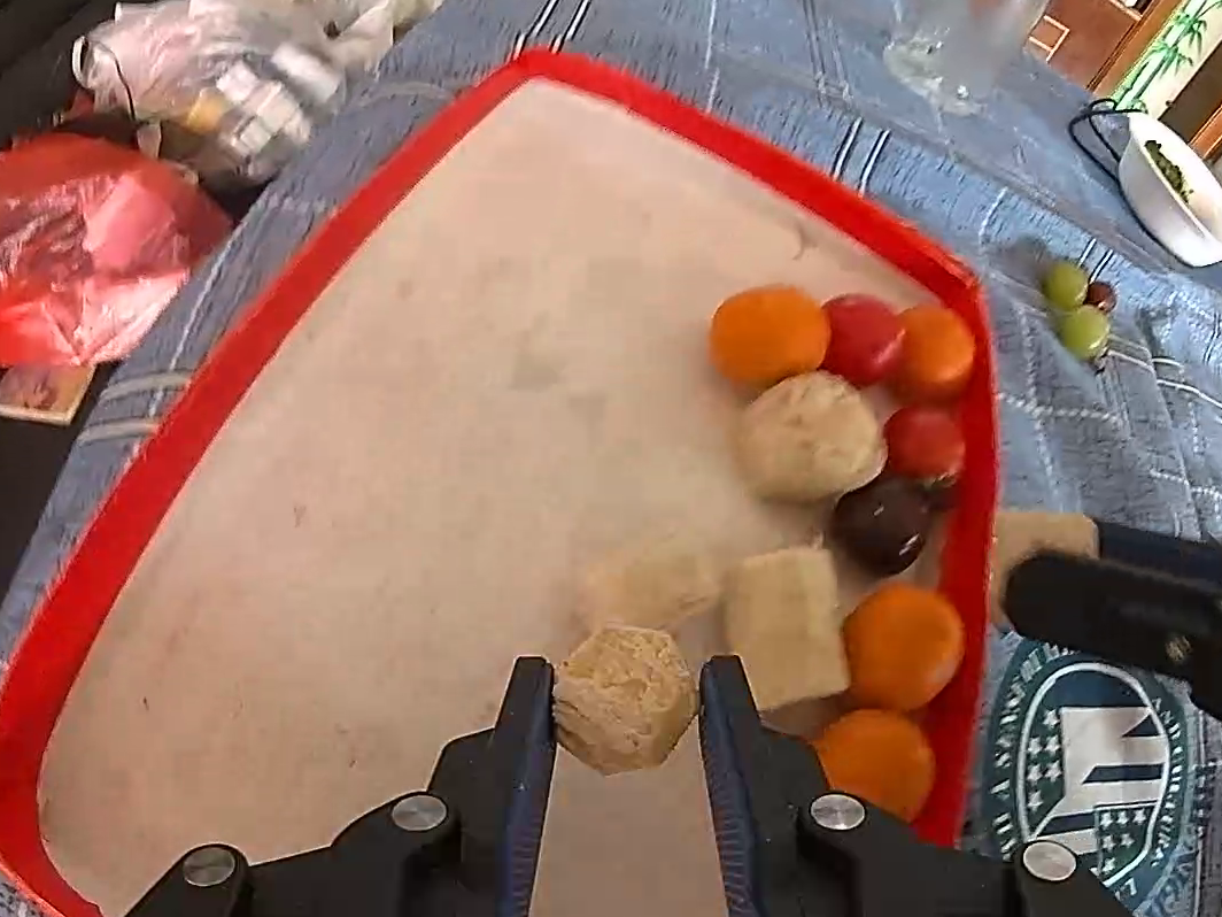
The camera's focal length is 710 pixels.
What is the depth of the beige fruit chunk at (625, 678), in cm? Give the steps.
Real span: about 2.4 cm
Edges: (625, 625), (625, 772)
Span in pixels = 772 - 625 = 147 px
Distance = focal length * real span / span in pixels = 710 * 2.4 / 147 = 11.6 cm
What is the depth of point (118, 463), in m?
0.154
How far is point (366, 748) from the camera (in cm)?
14.2
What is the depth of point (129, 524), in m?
0.126
